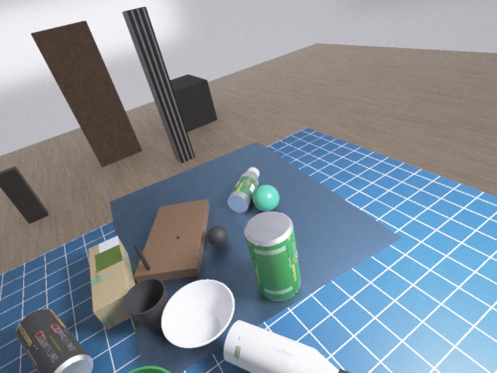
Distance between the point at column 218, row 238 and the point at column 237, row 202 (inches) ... 4
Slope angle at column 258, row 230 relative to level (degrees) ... 0
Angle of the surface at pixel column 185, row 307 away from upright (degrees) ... 33
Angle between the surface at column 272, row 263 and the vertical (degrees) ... 0
